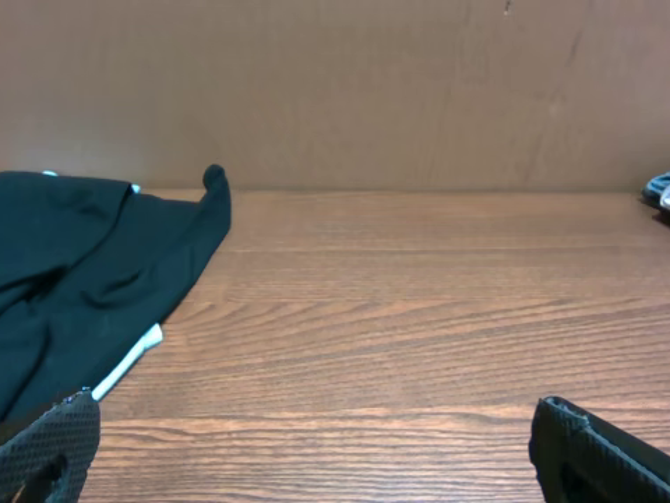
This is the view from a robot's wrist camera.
What advance is still needed to bring the fingertips level with the black cloth at pixel 63,264? Answer in a sentence.
=> That'd be 27.9 cm.
left or right to line up w/ the black cloth at pixel 63,264? Tell me briefly.
=> Going by the photo, left.
